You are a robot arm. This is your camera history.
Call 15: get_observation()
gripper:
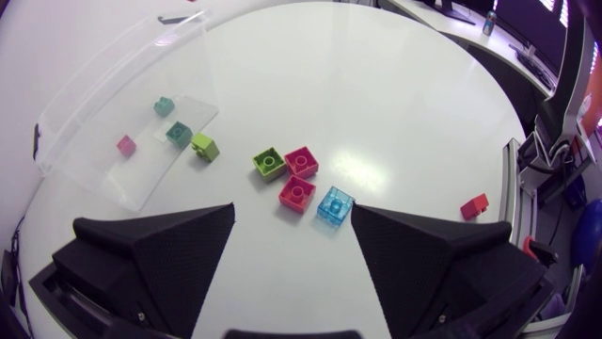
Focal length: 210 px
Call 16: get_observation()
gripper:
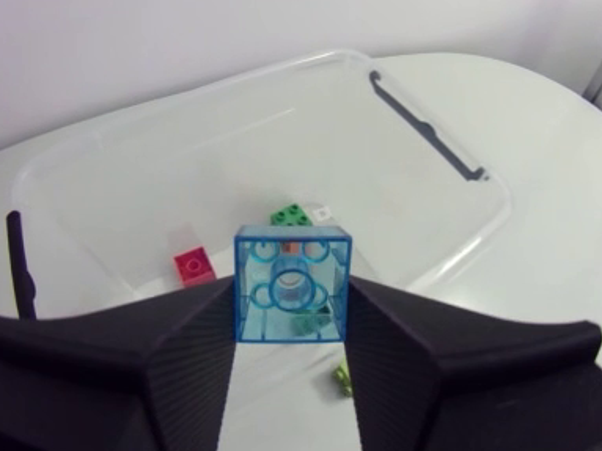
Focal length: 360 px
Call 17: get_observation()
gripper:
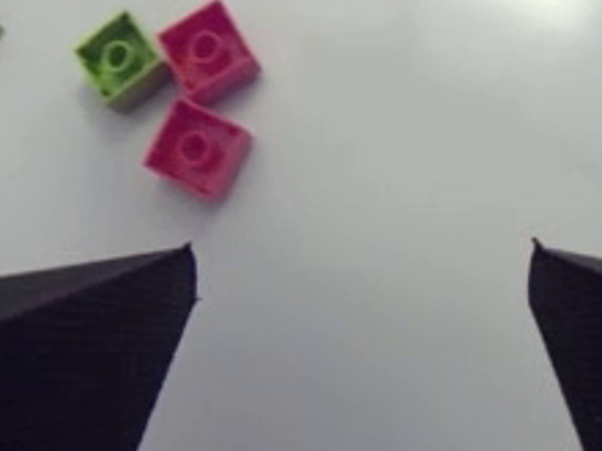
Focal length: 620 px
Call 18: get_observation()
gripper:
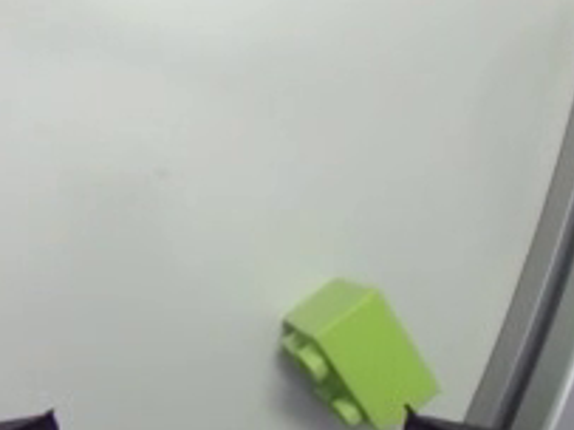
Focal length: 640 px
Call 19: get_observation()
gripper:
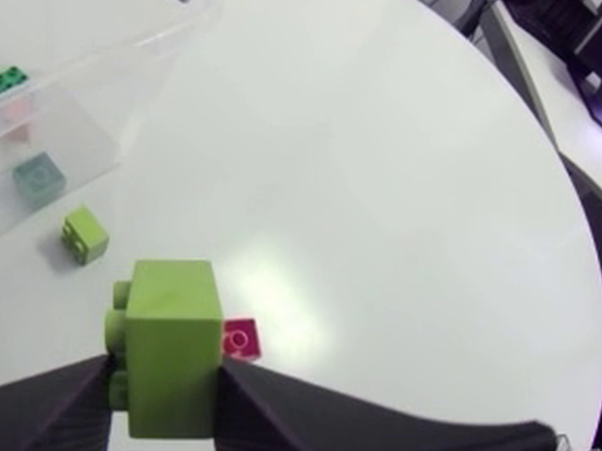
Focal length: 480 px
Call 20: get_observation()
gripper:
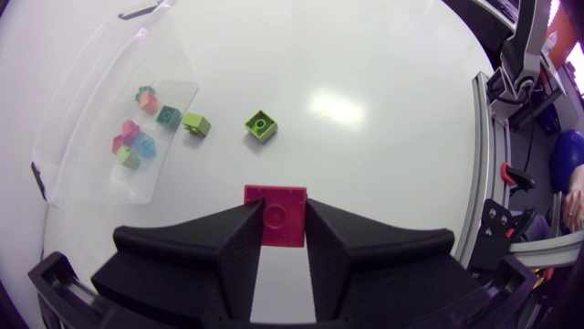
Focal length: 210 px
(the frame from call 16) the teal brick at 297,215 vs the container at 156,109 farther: teal brick
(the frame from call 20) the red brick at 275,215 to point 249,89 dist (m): 0.26
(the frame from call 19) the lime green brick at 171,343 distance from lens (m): 0.09
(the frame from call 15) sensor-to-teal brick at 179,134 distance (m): 0.28
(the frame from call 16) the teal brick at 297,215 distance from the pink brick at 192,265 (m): 0.12
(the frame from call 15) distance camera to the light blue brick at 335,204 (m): 0.23
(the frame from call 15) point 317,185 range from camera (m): 0.26
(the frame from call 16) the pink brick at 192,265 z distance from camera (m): 0.33
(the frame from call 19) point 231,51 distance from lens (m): 0.53
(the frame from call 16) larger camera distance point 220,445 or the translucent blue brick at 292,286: point 220,445
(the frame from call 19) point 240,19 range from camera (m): 0.57
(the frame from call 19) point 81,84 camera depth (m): 0.21
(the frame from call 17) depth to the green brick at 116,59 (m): 0.25
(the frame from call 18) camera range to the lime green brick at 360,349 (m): 0.15
